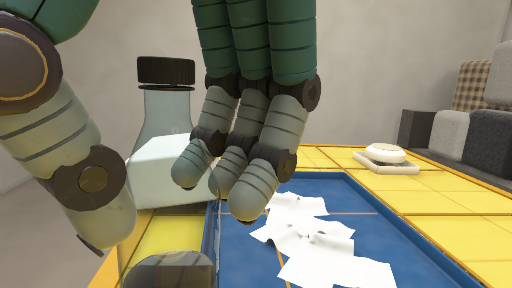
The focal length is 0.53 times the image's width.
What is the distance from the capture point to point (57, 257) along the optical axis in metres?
1.615

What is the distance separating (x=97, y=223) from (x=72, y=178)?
0.091ft

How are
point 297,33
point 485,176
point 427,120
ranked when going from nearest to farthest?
point 297,33
point 485,176
point 427,120

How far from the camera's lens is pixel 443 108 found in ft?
10.609

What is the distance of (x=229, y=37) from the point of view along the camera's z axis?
8.74 inches

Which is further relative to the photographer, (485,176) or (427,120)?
(427,120)

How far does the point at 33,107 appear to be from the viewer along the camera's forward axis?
0.102 m

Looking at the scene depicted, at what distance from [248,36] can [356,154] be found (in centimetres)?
113.8

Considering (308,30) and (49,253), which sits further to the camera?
(49,253)

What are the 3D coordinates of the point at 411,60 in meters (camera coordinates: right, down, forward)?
(1.706, -0.916, 3.058)

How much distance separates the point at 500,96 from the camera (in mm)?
2261

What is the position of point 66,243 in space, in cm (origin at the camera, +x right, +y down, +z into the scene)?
(-118.8, 62.4, 174.7)

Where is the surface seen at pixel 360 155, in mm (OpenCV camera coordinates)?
(452, 50, 1205)

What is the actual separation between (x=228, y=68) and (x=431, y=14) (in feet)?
11.708

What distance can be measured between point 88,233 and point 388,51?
11.189 feet

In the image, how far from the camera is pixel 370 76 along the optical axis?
305.4cm

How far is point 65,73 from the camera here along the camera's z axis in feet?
8.973

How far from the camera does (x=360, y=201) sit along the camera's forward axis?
81.0cm

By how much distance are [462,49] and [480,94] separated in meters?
0.880

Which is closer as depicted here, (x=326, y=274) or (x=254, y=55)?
(x=254, y=55)

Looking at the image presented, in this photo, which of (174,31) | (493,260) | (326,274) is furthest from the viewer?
(174,31)

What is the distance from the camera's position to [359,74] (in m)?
3.037

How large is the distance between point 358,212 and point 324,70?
249.0cm
